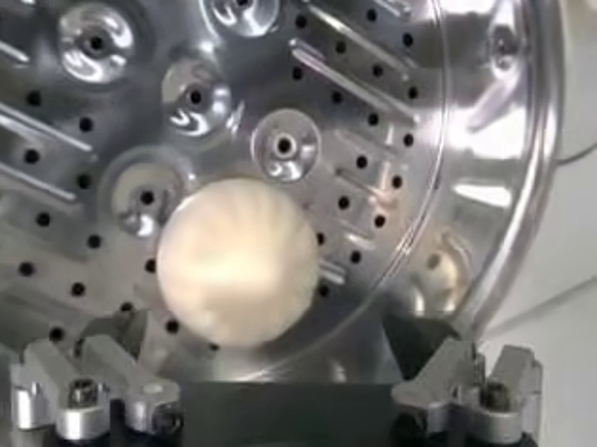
In camera coordinates, the spot at (302, 35) has a depth of 30.0 cm.
In this image, the depth of the spot at (472, 148) is roughly 31.5 cm.
The spot at (63, 82) appears at a camera distance of 25.6 cm.
Of the pair the spot at (273, 394) and the spot at (497, 258), the one farther out is the spot at (497, 258).
The spot at (472, 148) and the spot at (63, 82) sit about 19.8 cm from each other.
The spot at (398, 252) appears at a camera distance of 33.7 cm.
The actual distance between the spot at (398, 252) and the spot at (497, 258) is close to 6.6 cm.
